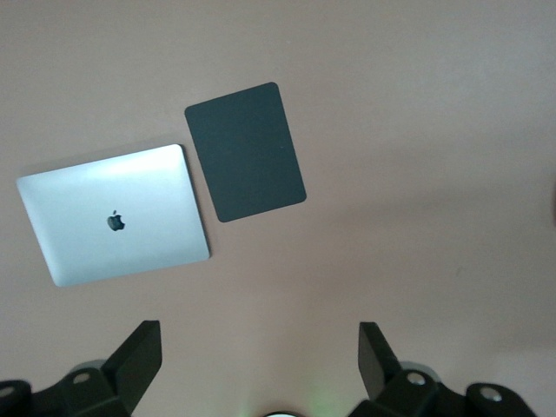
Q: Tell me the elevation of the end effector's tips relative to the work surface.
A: 44.5 centimeters
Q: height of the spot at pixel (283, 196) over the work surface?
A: 0.0 centimeters
